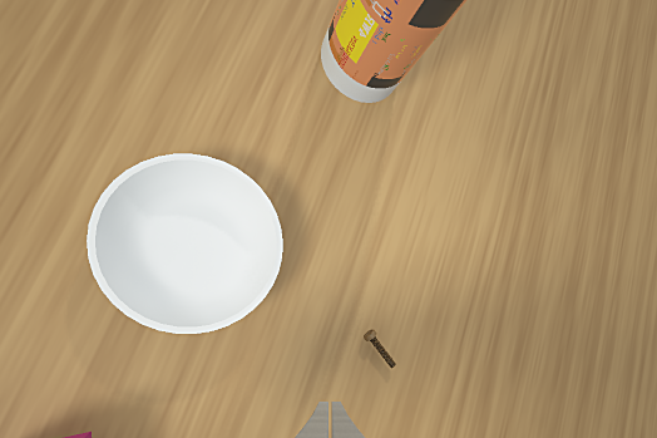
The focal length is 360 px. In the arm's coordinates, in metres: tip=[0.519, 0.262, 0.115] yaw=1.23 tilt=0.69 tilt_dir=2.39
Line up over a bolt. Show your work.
Bolt: at (379, 347)
Where the gripper would land, going straight down: (290, 380)
Offset right in the image ≈ 0.049 m
Offset up in the image ≈ 0.016 m
Image right, in the arm's axes = (cos(yaw), sin(yaw)) = (cos(1.23), sin(1.23)) = (0.334, 0.942)
Image up, in the arm's axes = (-sin(yaw), cos(yaw)) = (-0.942, 0.334)
Move = offset right × image right + offset up × image up = 0.049 × (0.334, 0.942) + 0.016 × (-0.942, 0.334) = (0.001, 0.052) m
New position = tip + move = (0.519, 0.262) + (0.001, 0.052) = (0.520, 0.314) m
Length of the move = √(0.001² + 0.052²) = 0.052 m
Already lined up (within 0.02 m)? 0.052 ≥ 0.02, so no
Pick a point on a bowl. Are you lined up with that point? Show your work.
Bowl: at (184, 244)
Where the gripper would land, going straight down: (290, 380)
Offset right in the image ≈ -0.055 m
Offset up in the image ≈ 0.069 m
Image right, in the arm's axes = (cos(yaw), sin(yaw)) = (cos(1.23), sin(1.23)) = (0.334, 0.942)
Image up, in the arm's axes = (-sin(yaw), cos(yaw)) = (-0.942, 0.334)
Move = offset right × image right + offset up × image up = -0.055 × (0.334, 0.942) + 0.069 × (-0.942, 0.334) = (-0.083, -0.029) m
New position = tip + move = (0.519, 0.262) + (-0.083, -0.029) = (0.436, 0.233) m
Length of the move = √((-0.083)² + (-0.029)²) = 0.088 m
Lined up (within 0.02 m)? 0.088 ≥ 0.02, so no
